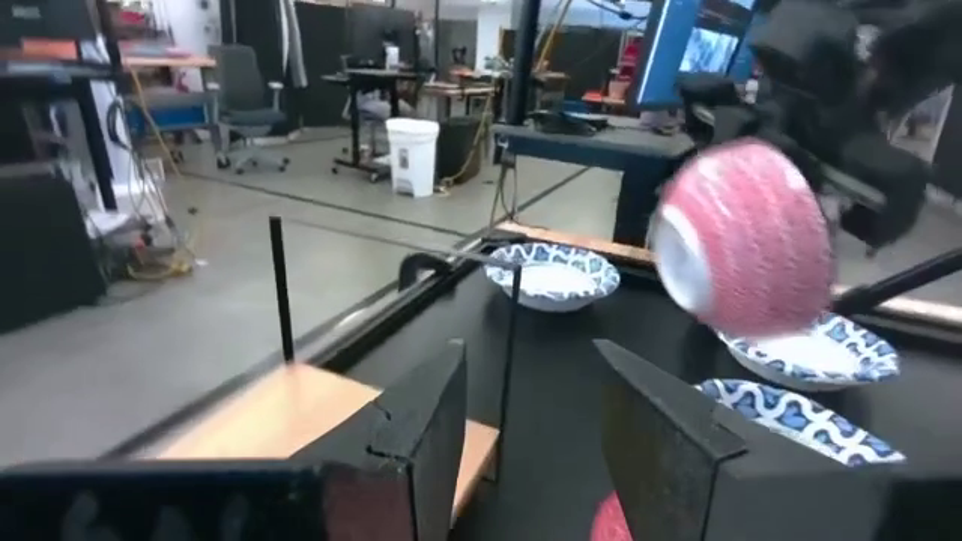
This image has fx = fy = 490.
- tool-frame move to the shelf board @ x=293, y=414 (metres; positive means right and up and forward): [-0.158, -0.173, +0.217]
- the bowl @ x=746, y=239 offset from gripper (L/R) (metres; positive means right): +0.117
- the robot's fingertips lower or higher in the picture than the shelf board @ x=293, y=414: higher
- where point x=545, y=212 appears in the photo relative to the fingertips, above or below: above
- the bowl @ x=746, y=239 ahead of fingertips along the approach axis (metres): 0.133
